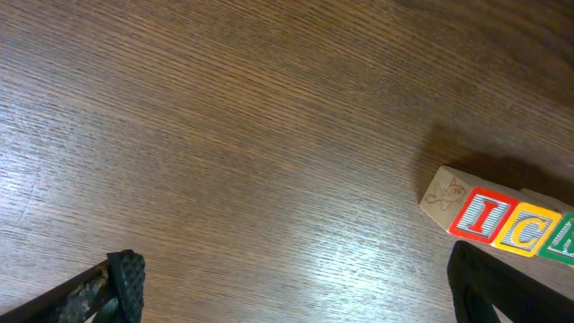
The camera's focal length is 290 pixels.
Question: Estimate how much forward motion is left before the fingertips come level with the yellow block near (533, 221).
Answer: The yellow block near (533, 221) is 5.8 centimetres ahead.

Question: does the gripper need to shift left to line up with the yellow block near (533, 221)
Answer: No.

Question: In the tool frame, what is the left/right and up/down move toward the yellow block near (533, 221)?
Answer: Move the gripper 13.6 centimetres to the right and 2.7 centimetres down.

